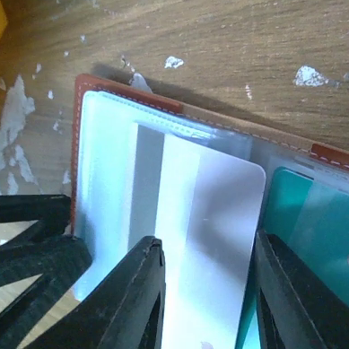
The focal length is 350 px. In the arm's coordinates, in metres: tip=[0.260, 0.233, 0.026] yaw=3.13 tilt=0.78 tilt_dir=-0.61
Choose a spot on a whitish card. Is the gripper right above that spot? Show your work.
Whitish card: at (207, 215)
Where the gripper would land: (222, 250)
Offset right in the image ≈ -0.005 m
Offset up in the image ≈ 0.010 m
Image right, in the arm's axes = (cos(yaw), sin(yaw)) = (cos(3.13), sin(3.13)) = (-1.000, 0.012)
Image up, in the arm's axes = (-sin(yaw), cos(yaw)) = (-0.012, -1.000)
Move = offset right × image right + offset up × image up = -0.005 × (-1.000, 0.012) + 0.010 × (-0.012, -1.000) = (0.005, -0.010) m
Target = tip + move = (0.260, 0.233) + (0.005, -0.010) = (0.265, 0.223) m
Length of the move = √(0.005² + (-0.010)²) = 0.011 m
Lined up (within 0.02 m)? 0.011 < 0.02, so yes
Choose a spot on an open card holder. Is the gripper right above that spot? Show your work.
Open card holder: at (80, 144)
Where the gripper would land: (222, 250)
Offset right in the image ≈ -0.068 m
Offset up in the image ≈ 0.028 m
Image right, in the arm's axes = (cos(yaw), sin(yaw)) = (cos(3.13), sin(3.13)) = (-1.000, 0.012)
Image up, in the arm's axes = (-sin(yaw), cos(yaw)) = (-0.012, -1.000)
Move = offset right × image right + offset up × image up = -0.068 × (-1.000, 0.012) + 0.028 × (-0.012, -1.000) = (0.068, -0.029) m
Target = tip + move = (0.260, 0.233) + (0.068, -0.029) = (0.328, 0.204) m
Length of the move = √(0.068² + (-0.029)²) = 0.074 m
Lined up (within 0.02 m)? 0.074 ≥ 0.02, so no
